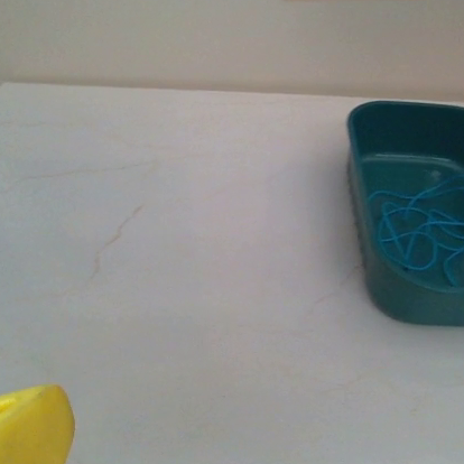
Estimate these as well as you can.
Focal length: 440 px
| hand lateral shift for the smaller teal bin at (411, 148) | right 14 cm |
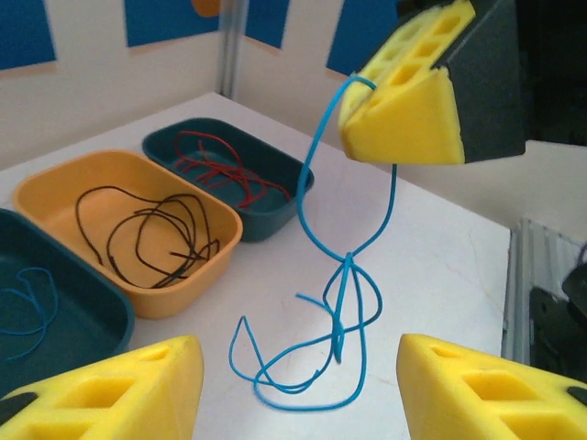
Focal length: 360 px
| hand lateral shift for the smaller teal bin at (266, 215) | left 4 cm |
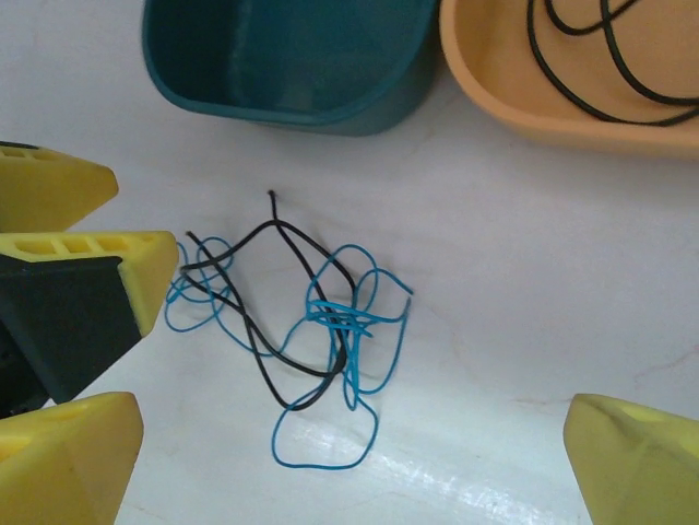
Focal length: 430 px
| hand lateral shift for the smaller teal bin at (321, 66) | left 2 cm |
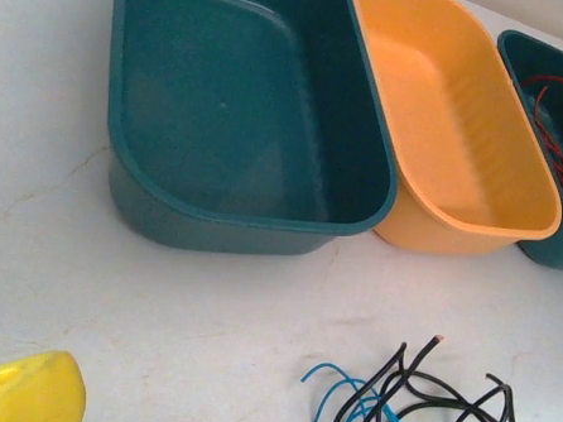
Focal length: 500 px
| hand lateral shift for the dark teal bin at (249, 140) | left 5 cm |
